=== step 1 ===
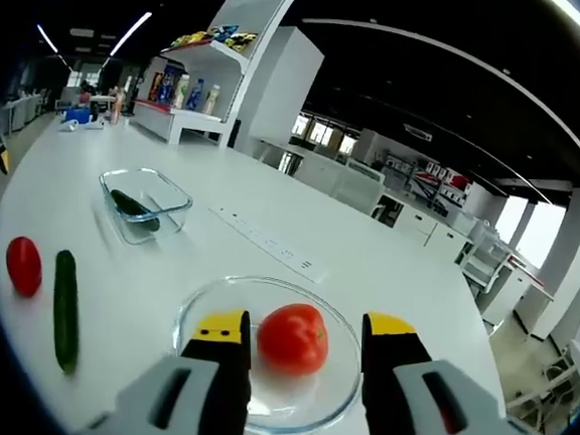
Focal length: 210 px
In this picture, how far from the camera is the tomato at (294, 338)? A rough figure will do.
16 cm
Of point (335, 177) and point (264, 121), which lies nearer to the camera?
point (335, 177)
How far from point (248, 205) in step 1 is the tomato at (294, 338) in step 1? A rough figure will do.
46 cm
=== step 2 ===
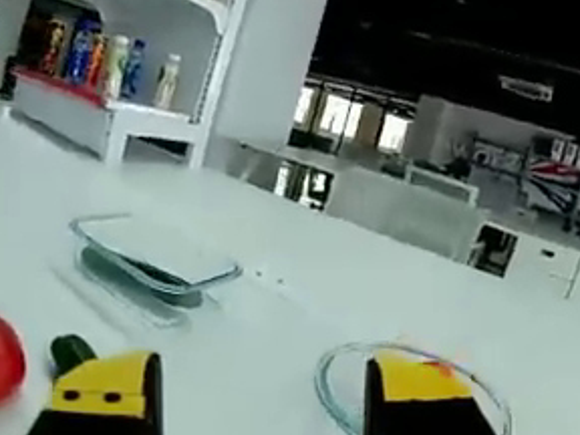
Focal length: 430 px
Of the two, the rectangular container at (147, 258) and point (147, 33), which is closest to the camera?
the rectangular container at (147, 258)
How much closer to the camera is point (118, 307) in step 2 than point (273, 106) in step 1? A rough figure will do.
245 cm
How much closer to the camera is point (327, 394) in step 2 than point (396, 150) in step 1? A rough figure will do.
495 cm
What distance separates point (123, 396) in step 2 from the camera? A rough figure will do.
9 cm
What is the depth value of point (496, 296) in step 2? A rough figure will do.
86 cm
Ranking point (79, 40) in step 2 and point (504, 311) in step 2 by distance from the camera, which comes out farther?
point (79, 40) in step 2
